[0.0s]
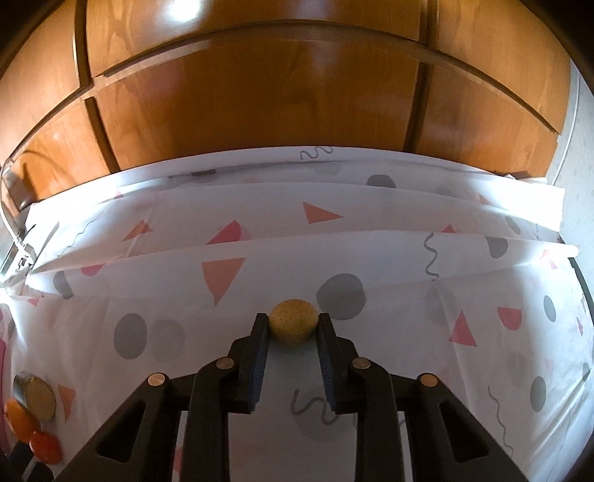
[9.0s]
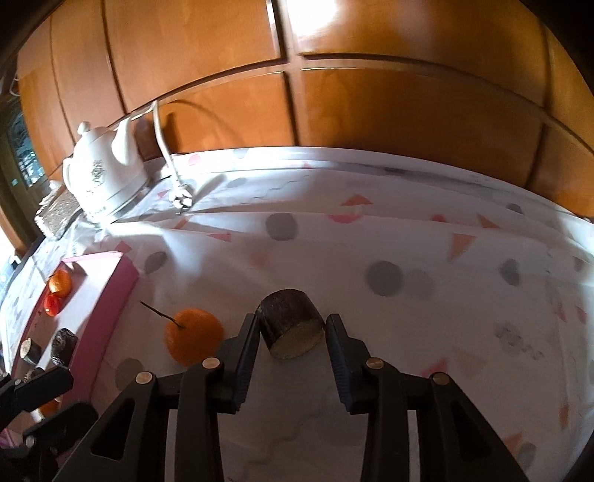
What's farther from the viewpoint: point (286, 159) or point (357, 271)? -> Point (286, 159)
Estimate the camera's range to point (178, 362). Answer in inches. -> 5 in
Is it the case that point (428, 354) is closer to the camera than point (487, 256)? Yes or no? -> Yes
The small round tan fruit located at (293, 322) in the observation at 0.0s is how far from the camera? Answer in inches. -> 4 in
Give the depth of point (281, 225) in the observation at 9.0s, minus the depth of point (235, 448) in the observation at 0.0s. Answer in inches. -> 5 in
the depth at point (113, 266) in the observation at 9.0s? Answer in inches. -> 7 in
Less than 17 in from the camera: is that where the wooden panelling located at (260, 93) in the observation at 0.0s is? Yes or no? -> Yes
